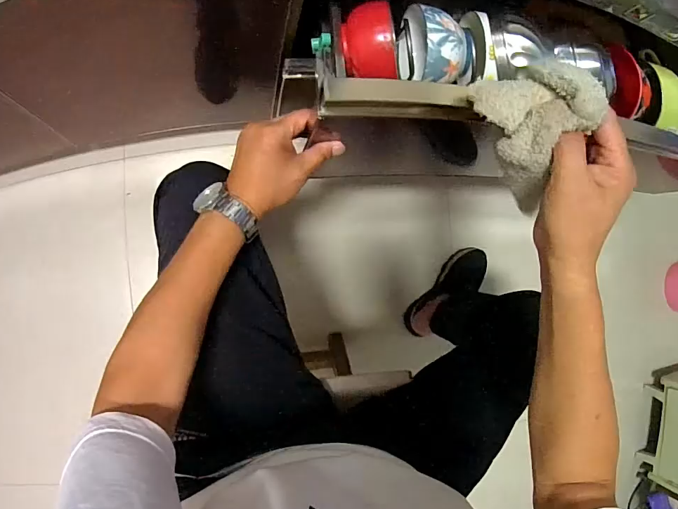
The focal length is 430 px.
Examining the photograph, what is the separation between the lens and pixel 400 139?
1.122 m

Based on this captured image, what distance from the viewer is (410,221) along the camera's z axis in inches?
42.14

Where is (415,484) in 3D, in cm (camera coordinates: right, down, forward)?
(6.9, 21.0, 35.3)

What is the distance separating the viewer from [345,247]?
41.33 inches

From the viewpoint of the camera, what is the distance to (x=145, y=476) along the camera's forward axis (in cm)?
25.0

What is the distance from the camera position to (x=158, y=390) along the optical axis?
32.6cm

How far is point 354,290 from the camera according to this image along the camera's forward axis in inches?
41.04

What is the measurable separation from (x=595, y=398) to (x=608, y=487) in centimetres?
10.2

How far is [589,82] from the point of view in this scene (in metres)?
0.240

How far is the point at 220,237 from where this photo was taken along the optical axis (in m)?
0.397

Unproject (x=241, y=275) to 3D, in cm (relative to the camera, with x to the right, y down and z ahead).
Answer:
(-10.6, 2.1, 46.4)

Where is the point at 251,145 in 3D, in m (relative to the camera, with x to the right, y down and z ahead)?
(-0.082, -0.105, 0.397)

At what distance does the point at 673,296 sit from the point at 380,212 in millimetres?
1156

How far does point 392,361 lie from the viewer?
951 millimetres
